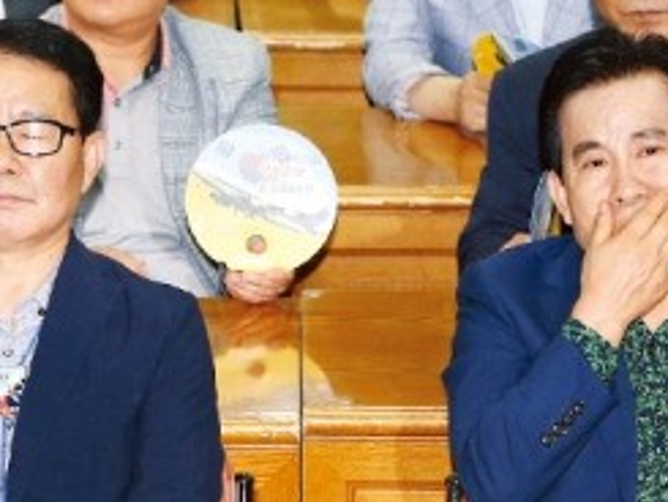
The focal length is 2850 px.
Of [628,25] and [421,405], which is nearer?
[421,405]

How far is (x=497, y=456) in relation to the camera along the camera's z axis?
305cm

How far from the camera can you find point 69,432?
315 centimetres

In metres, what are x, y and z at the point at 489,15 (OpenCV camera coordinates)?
(0.27, -0.41, 4.95)

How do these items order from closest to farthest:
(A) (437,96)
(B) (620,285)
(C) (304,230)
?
1. (B) (620,285)
2. (C) (304,230)
3. (A) (437,96)

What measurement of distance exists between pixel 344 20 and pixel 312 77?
0.44 ft

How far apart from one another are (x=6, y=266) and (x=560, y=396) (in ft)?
2.15

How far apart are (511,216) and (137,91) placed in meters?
0.65

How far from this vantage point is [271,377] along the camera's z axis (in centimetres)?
357

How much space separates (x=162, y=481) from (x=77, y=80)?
49 centimetres

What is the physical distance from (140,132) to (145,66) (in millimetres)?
105

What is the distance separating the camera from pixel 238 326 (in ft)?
12.3

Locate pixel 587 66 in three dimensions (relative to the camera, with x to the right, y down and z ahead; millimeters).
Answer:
(285, -207, 3230)

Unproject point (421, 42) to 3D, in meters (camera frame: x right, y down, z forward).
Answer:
(0.15, -0.36, 4.91)

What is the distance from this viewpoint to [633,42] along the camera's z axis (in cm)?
327

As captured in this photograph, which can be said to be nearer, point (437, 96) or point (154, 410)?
point (154, 410)

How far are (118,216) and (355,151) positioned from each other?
541 mm

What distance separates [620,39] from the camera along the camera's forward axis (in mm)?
3285

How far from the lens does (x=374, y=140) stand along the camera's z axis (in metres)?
4.65

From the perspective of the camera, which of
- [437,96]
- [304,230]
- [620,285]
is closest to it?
[620,285]

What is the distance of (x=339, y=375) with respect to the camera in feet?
11.7

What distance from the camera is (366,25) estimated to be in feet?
16.2

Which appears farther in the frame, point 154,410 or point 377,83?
point 377,83
